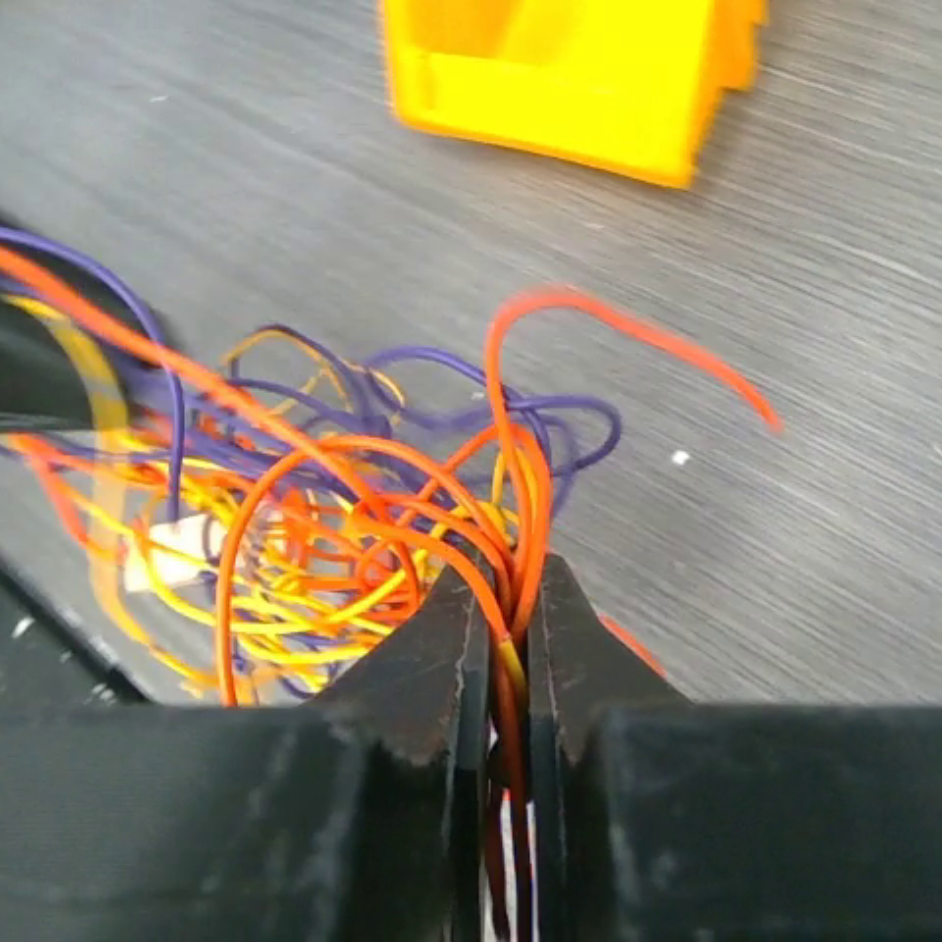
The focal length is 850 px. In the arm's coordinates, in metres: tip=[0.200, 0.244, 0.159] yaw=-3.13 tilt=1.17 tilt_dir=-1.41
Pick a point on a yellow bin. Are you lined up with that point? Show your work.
Yellow bin: at (597, 53)
Spot straight below the gripper: (666, 632)
Gap right in the picture ~ -0.016 m
Gap up in the picture ~ 0.227 m
Picture right, in the arm's axes = (cos(yaw), sin(yaw)) = (cos(-3.13), sin(-3.13)) = (-1.000, -0.012)
Picture up, in the arm's axes = (-sin(yaw), cos(yaw)) = (0.012, -1.000)
Move = gap right * picture right + gap up * picture up = -0.016 * (-1.000, -0.012) + 0.227 * (0.012, -1.000) = (0.019, -0.227) m
New position = tip + move = (0.200, 0.244) + (0.019, -0.227) = (0.219, 0.017) m
Distance to move = sqrt(0.019**2 + (-0.227)**2) = 0.228 m
Lined up (within 0.02 m)? 0.228 >= 0.02, so no
